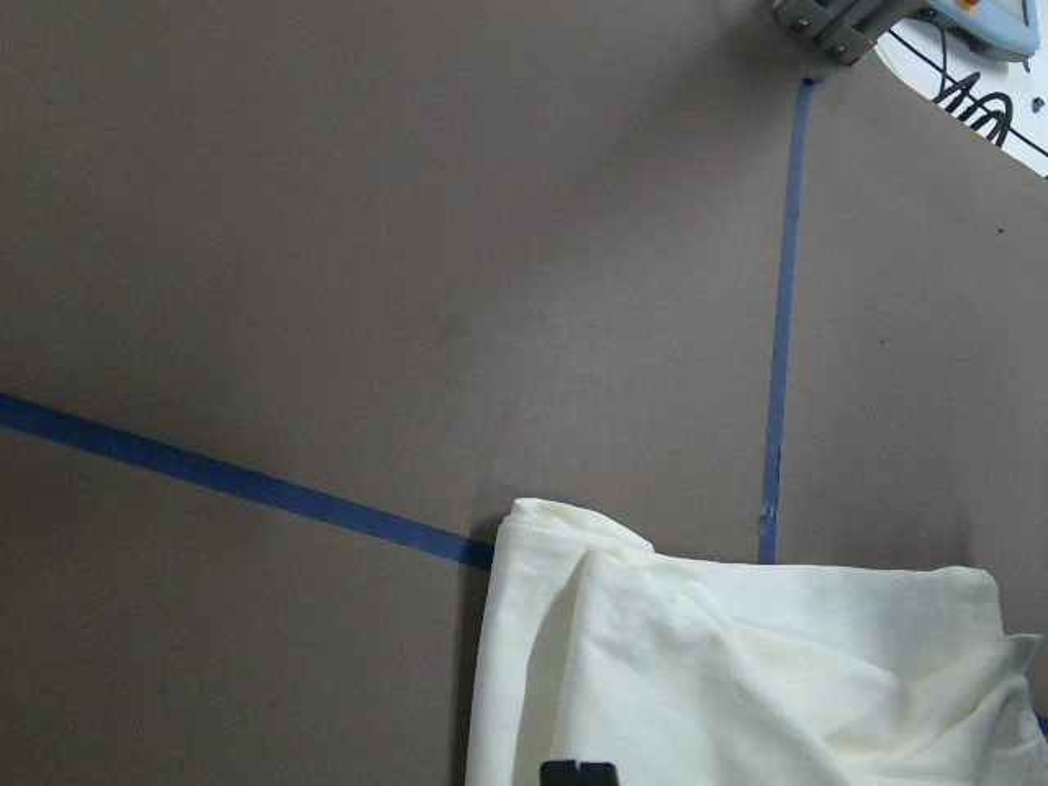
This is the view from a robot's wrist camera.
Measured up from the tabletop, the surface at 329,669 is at 0 inches.
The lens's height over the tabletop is 11 inches.
